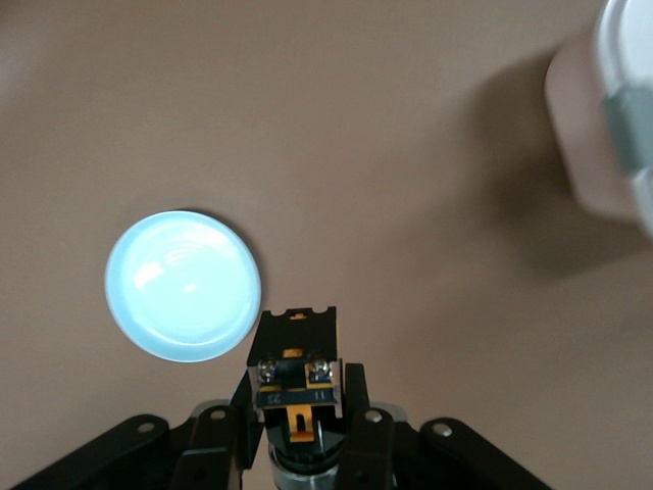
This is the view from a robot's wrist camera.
how far is it the point at (503, 36) to the point at (546, 187)
I need it in millimeters.
=> Approximately 176mm.
From this vantage point, how far off is the point at (546, 187) (millimeters)?
=> Approximately 457mm.
need distance the point at (451, 304) to the point at (633, 98)
I need it in millimeters.
=> Approximately 272mm.
Tell me how far into the scene the point at (503, 36) sits, measured from the camera. I need it in millimeters.
=> Approximately 433mm.
Find the distance between the point at (409, 472) and the camera. I need it in millimeters.
=> Approximately 107mm.
